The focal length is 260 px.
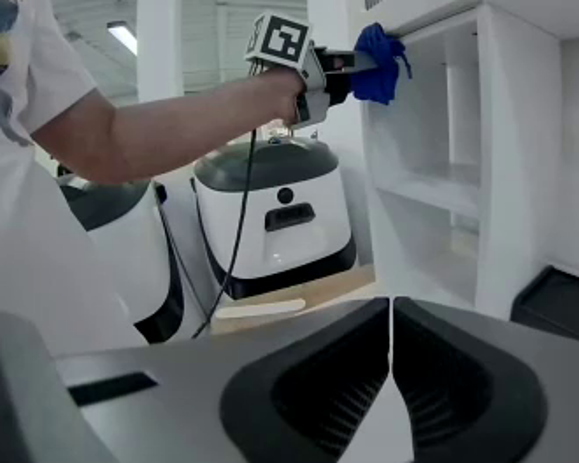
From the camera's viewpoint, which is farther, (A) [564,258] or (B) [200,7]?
(B) [200,7]

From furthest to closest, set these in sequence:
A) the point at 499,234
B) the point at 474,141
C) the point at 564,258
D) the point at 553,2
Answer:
1. the point at 474,141
2. the point at 564,258
3. the point at 499,234
4. the point at 553,2

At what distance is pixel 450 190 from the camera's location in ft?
1.162

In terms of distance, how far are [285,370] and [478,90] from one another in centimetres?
60.2

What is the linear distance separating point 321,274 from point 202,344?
0.924m

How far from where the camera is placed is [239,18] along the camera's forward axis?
245.7 centimetres

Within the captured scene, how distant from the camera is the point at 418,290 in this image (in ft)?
1.728

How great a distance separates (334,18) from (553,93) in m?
1.113

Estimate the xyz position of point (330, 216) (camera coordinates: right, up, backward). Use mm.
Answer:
(141, 51, -942)

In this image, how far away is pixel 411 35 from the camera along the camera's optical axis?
283 mm

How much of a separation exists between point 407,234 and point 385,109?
0.282 m

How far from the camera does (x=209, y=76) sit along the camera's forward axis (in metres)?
2.958

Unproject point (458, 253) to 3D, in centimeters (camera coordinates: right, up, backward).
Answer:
(40.8, -7.1, -57.6)

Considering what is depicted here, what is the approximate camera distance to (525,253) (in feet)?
1.003

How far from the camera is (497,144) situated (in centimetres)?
22.0

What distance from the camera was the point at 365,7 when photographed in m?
0.344

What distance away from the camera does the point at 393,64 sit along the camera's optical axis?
33.9 centimetres

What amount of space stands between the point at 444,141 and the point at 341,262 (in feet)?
2.031

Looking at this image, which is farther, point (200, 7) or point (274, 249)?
point (200, 7)

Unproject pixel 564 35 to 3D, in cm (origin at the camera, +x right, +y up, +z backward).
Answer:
(38.2, 28.4, -17.8)

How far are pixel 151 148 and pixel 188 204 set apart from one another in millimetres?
1071

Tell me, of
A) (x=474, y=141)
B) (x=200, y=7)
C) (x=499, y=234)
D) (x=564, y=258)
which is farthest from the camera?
(x=200, y=7)

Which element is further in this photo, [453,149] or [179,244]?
[179,244]
